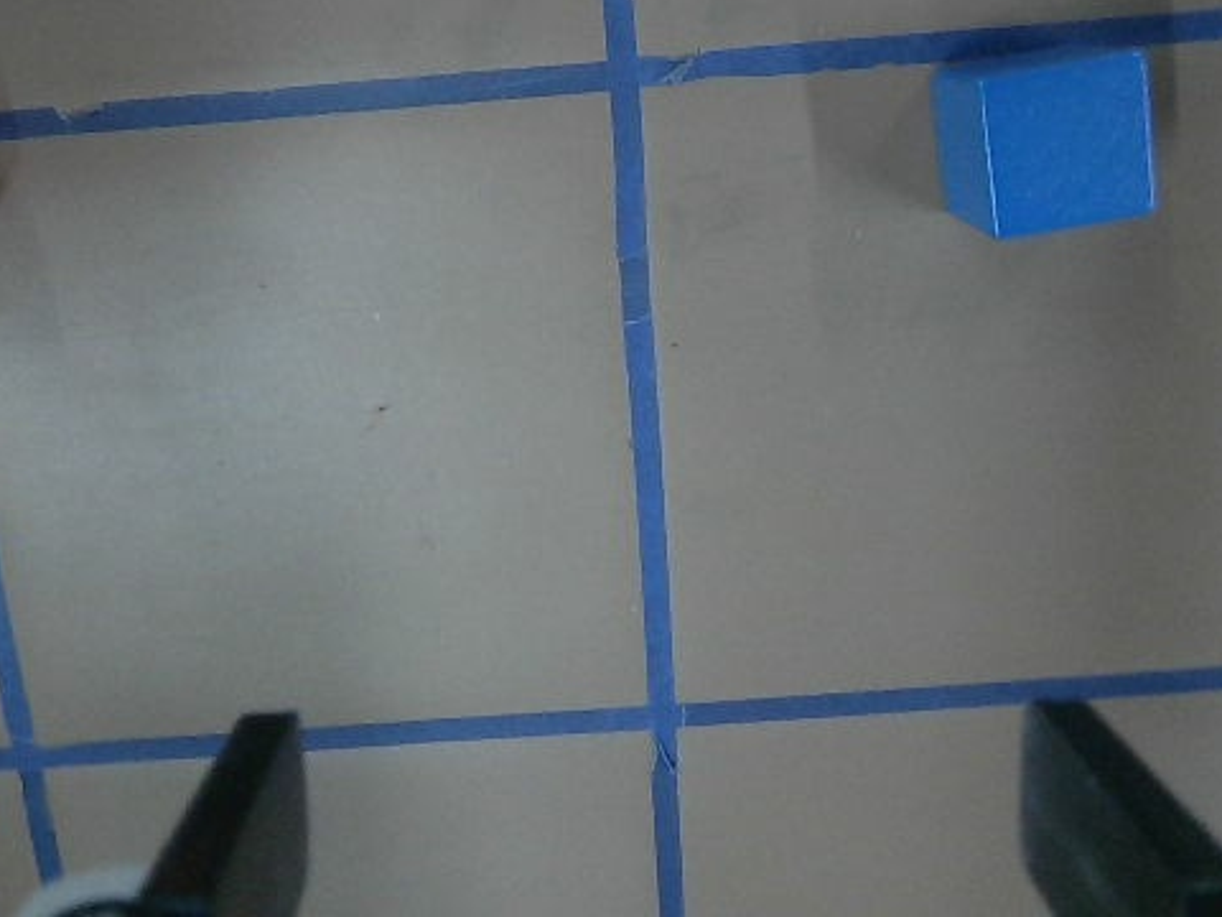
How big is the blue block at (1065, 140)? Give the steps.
Actual span ≈ 6.2 cm
Edges: (941, 154), (1151, 131)
Span in the image = sqrt((1151 - 941)^2 + (154 - 131)^2) = 211 px
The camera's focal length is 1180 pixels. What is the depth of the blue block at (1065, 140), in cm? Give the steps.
Depth = focal length * actual span / span in the image = 1180 * 6.2 / 211 = 34.7 cm
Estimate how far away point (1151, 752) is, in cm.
44.7
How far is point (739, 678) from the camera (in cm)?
44.1
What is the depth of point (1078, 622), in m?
0.43
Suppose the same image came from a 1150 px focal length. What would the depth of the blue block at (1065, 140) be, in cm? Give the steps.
Depth = focal length * actual span / span in the image = 1150 * 6.2 / 211 = 33.8 cm
